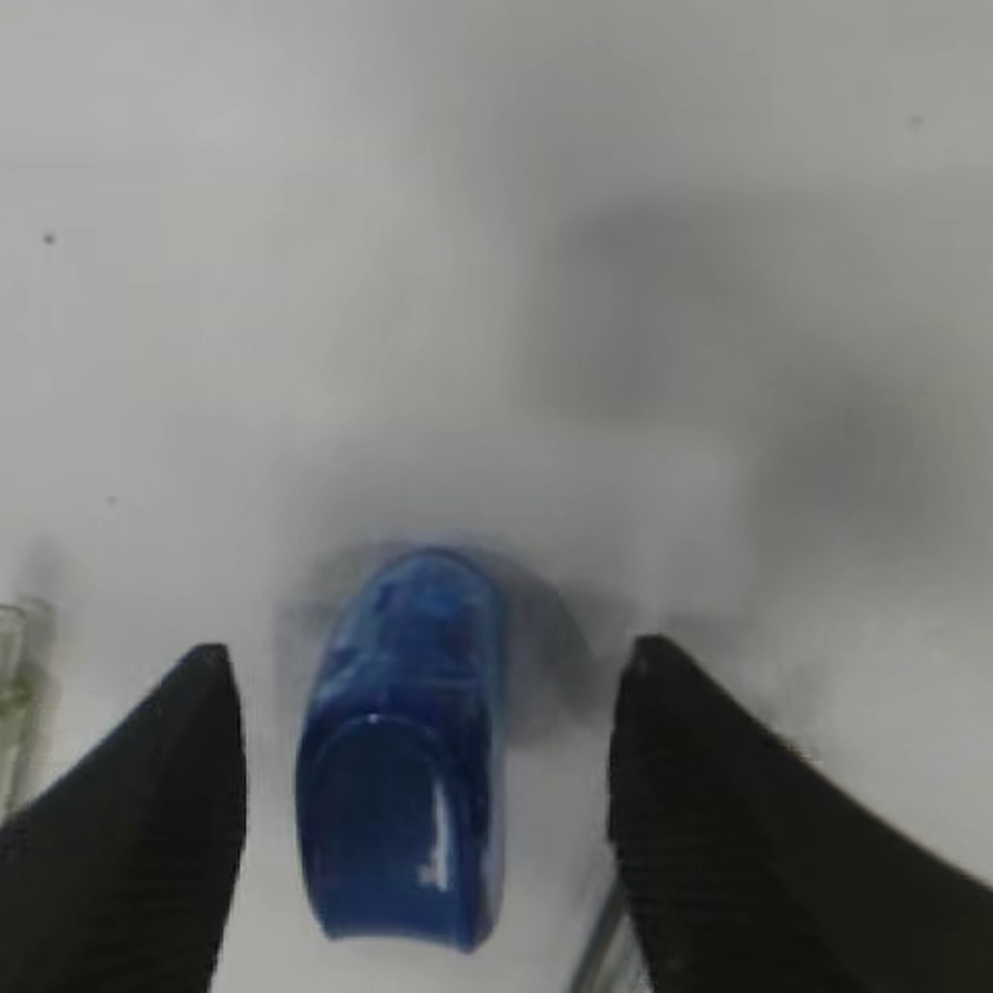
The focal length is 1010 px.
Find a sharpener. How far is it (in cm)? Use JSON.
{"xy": [402, 745], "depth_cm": 9.4}
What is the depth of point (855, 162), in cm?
10.6
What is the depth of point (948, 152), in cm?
10.4
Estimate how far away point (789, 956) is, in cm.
6.9
